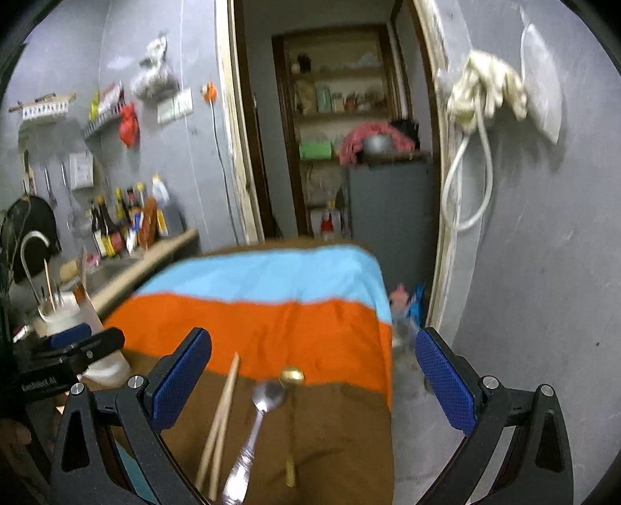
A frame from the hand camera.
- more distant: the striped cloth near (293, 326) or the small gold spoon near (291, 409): the striped cloth
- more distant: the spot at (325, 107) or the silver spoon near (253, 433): the spot at (325, 107)
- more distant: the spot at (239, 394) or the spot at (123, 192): the spot at (123, 192)
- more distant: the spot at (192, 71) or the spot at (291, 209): the spot at (291, 209)
